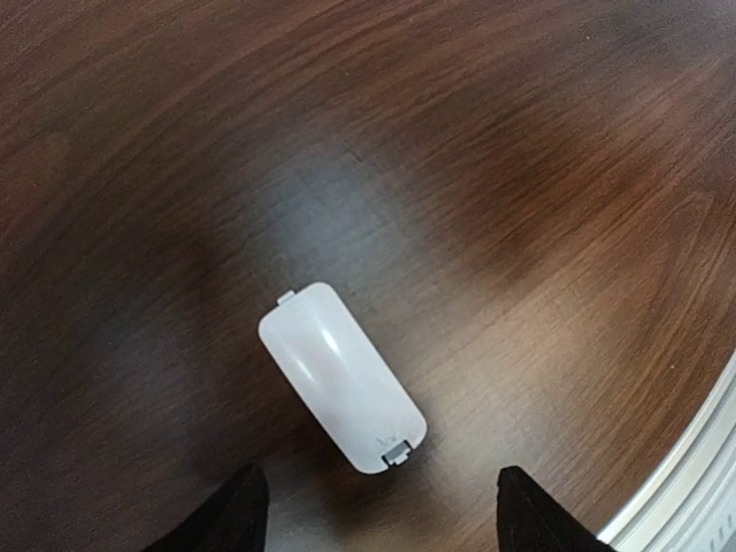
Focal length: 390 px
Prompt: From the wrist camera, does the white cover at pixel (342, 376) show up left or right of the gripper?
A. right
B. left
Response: B

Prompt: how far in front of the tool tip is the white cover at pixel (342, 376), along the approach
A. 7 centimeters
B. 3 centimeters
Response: B

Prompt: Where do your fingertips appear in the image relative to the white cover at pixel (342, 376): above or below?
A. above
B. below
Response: B

